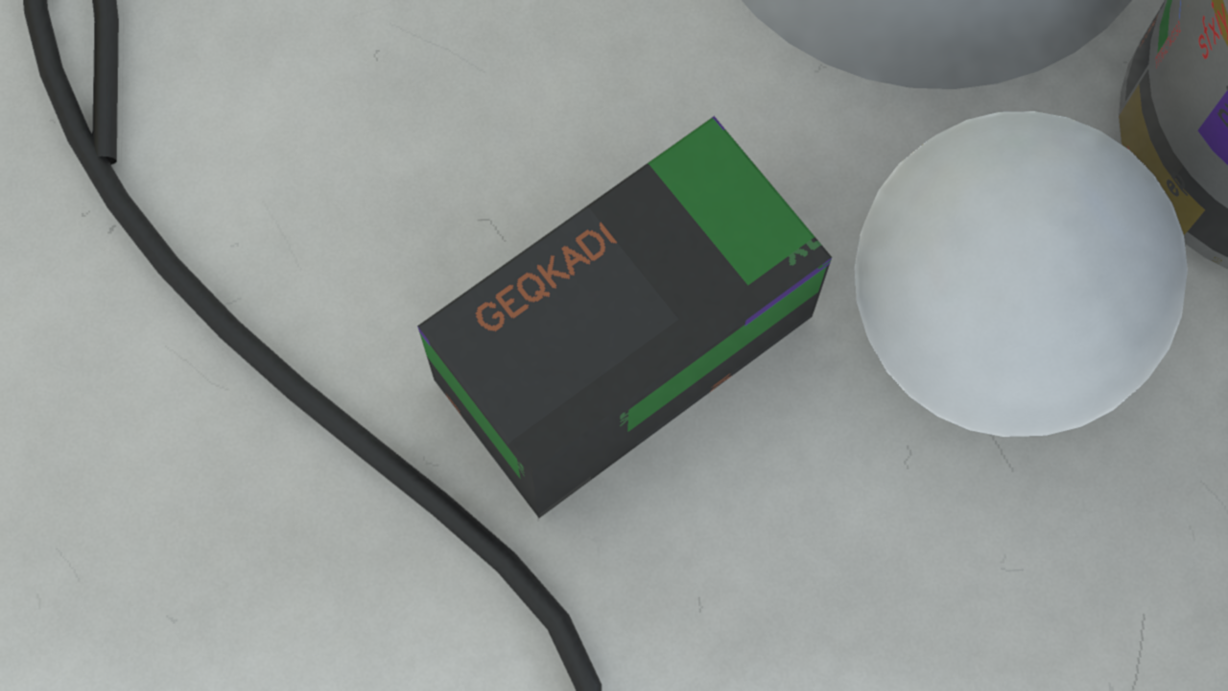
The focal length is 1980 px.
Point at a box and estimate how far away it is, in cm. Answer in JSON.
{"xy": [625, 315], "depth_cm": 39.6}
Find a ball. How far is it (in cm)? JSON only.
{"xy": [1021, 274], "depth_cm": 37.5}
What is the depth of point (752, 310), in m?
0.396
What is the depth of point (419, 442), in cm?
43.1
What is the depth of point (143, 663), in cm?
41.7
